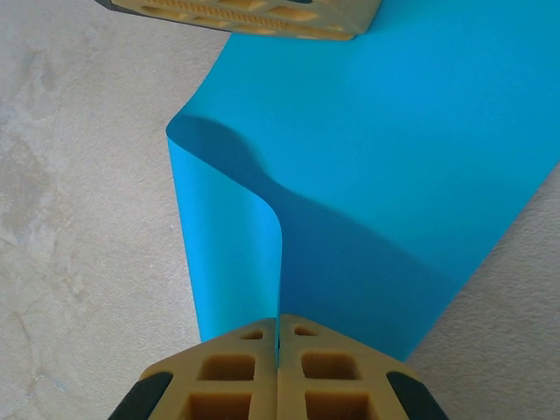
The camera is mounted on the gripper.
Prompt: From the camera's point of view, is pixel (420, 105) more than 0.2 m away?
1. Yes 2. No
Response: 2. No

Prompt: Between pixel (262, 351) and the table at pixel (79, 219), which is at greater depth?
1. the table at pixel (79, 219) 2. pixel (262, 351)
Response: 1. the table at pixel (79, 219)

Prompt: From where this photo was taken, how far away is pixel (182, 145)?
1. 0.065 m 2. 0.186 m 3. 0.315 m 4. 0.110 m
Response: 4. 0.110 m

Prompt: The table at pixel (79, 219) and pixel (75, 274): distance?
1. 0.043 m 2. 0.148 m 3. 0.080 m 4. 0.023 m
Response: 4. 0.023 m

